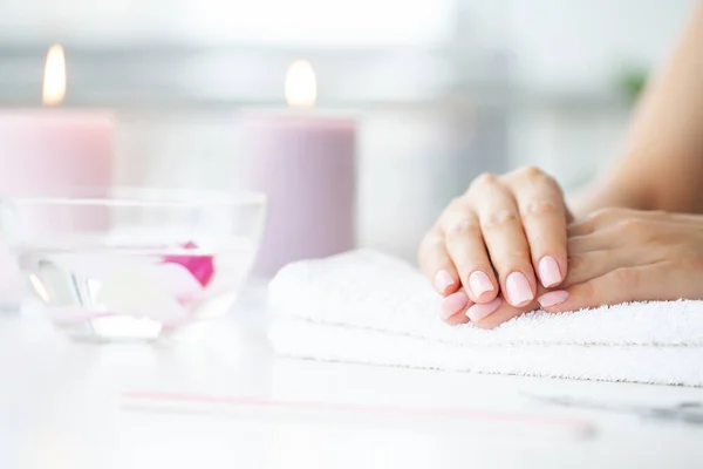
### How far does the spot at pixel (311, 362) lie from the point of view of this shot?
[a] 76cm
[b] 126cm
a

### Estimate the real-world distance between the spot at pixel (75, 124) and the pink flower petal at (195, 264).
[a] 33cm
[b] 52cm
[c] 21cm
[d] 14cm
c

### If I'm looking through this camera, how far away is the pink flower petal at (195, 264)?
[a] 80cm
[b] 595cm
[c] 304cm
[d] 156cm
a

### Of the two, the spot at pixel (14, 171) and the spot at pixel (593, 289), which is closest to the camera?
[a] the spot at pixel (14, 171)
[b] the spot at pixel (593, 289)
b

